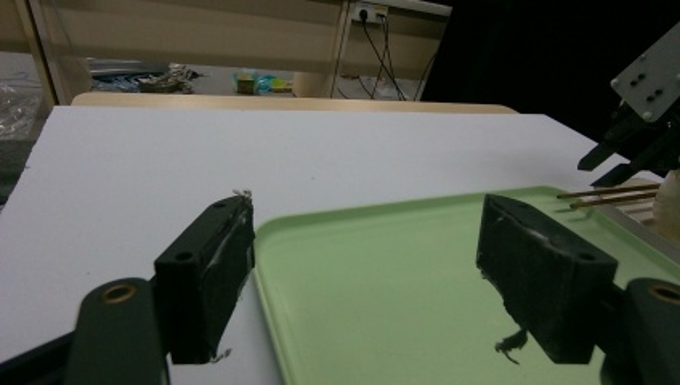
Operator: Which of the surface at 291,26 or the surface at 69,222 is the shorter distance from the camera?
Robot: the surface at 69,222
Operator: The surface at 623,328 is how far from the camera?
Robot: approximately 0.062 m
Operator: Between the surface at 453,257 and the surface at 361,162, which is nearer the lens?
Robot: the surface at 453,257
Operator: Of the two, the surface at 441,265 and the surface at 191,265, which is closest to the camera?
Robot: the surface at 191,265
